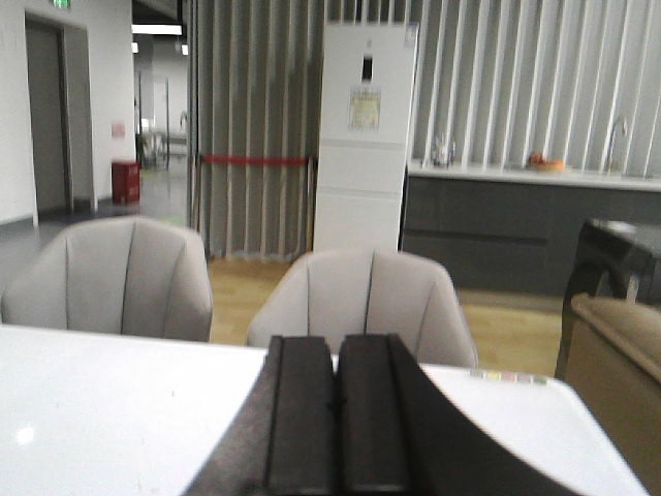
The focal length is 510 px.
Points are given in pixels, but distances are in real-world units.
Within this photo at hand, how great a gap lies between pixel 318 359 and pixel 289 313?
3.370 feet

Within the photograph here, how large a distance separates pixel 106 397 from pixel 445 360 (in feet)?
2.054

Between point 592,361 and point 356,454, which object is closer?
point 356,454

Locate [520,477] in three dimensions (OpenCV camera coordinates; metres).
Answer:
(0.028, 0.034, 0.073)

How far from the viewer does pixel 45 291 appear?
1.226 meters

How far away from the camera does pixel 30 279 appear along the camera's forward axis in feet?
3.954

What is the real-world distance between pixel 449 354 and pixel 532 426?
0.245 meters

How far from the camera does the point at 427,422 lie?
0.085 metres

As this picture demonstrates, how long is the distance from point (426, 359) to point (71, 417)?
0.658m

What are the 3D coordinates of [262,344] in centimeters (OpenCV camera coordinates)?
(-13.6, 22.9, 107.3)

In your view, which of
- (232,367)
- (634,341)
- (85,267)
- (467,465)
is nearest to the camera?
(467,465)

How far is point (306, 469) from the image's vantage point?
0.075m

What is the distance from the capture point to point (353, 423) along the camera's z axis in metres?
0.089

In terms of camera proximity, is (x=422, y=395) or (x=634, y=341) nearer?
(x=422, y=395)

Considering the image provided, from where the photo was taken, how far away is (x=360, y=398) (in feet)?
0.311

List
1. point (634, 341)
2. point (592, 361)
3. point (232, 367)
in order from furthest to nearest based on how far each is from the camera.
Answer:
1. point (592, 361)
2. point (634, 341)
3. point (232, 367)

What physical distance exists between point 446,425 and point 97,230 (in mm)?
1361

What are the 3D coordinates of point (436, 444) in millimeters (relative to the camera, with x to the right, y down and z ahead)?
(17, 32, 79)

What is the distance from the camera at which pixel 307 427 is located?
84 mm

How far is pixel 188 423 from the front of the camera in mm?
749

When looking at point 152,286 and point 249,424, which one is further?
point 152,286

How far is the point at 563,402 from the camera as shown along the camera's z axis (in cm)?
87.6
